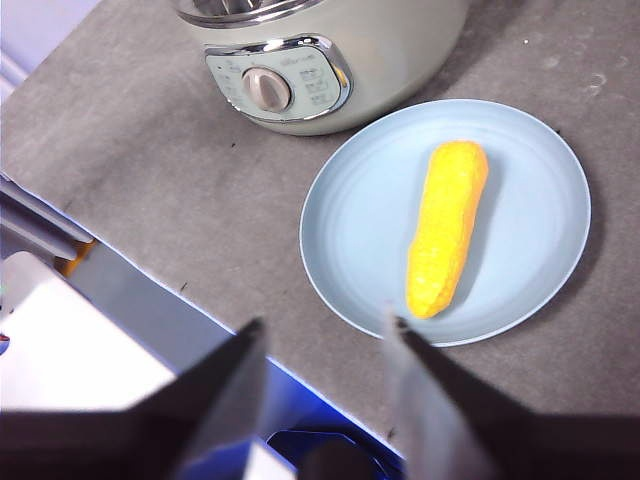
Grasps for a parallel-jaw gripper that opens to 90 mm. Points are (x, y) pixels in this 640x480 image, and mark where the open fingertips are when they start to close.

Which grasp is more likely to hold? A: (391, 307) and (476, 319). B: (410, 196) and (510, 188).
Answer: B

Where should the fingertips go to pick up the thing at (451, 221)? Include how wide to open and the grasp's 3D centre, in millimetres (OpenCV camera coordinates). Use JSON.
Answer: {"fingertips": [[409, 233], [489, 240]], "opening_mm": 56, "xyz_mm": [85, -1, 320]}

